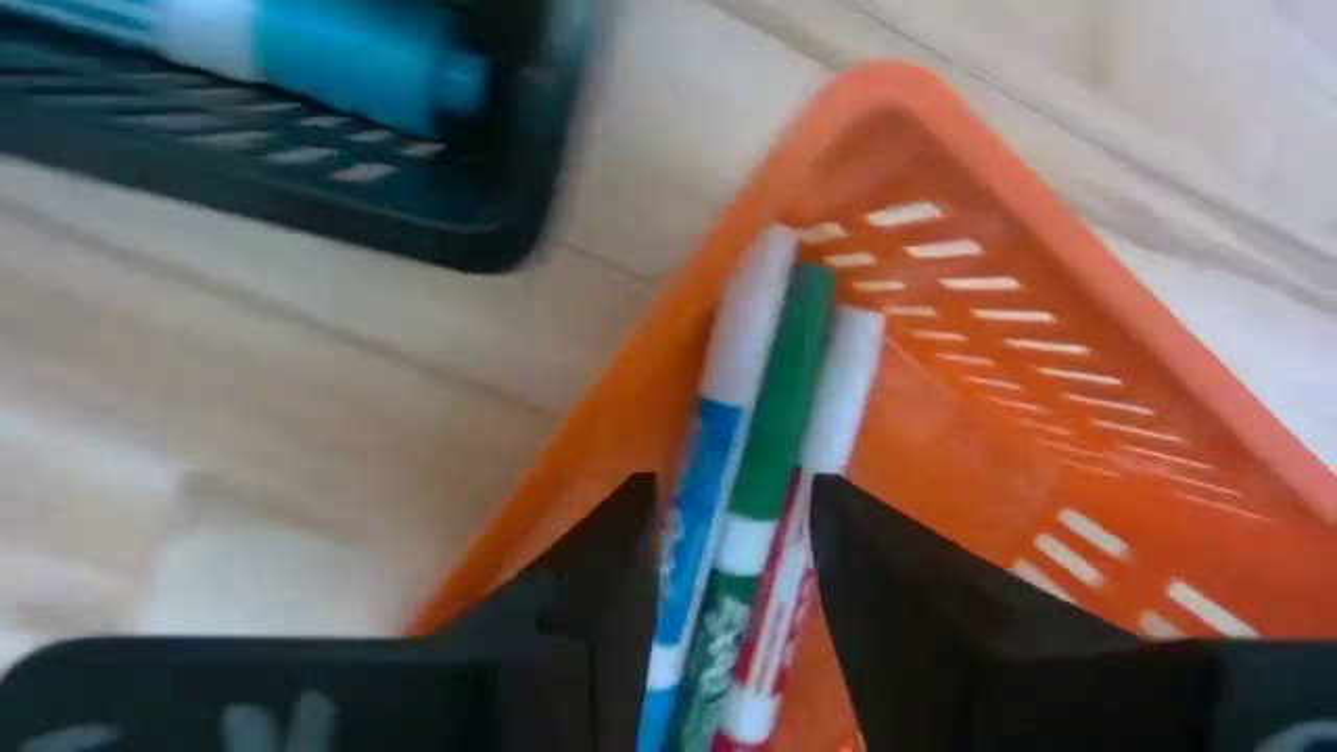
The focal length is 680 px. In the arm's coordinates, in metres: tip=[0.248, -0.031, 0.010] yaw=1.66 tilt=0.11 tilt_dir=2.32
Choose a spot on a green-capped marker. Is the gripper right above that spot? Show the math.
Green-capped marker: at (767, 466)
Spot straight below the gripper: (735, 493)
Error right in the picture ≈ 0.005 m
Error up in the picture ≈ 0.005 m
Picture right, in the arm's axes = (cos(yaw), sin(yaw)) = (cos(1.66), sin(1.66)) = (-0.089, 0.996)
Picture up, in the arm's axes = (-sin(yaw), cos(yaw)) = (-0.996, -0.089)
Move = error right × picture right + error up × picture up = 0.005 × (-0.089, 0.996) + 0.005 × (-0.996, -0.089) = (-0.005, 0.005) m
Target = tip + move = (0.248, -0.031) + (-0.005, 0.005) = (0.243, -0.026) m
Distance to move = √((-0.005)² + 0.005²) = 0.007 m
Lined up (within 0.02 m)? 0.007 < 0.02, so yes
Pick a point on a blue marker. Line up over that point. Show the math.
Blue marker: at (755, 293)
Spot straight below the gripper: (735, 493)
Error right in the picture ≈ 0.003 m
Error up in the picture ≈ 0.032 m
Picture right, in the arm's axes = (cos(yaw), sin(yaw)) = (cos(1.66), sin(1.66)) = (-0.089, 0.996)
Picture up, in the arm's axes = (-sin(yaw), cos(yaw)) = (-0.996, -0.089)
Move = error right × picture right + error up × picture up = 0.003 × (-0.089, 0.996) + 0.032 × (-0.996, -0.089) = (-0.032, 0.000) m
Target = tip + move = (0.248, -0.031) + (-0.032, 0.000) = (0.216, -0.031) m
Distance to move = √((-0.032)² + 0.000²) = 0.032 m
Lined up before the move (within 0.02 m)? 0.032 ≥ 0.02, so no
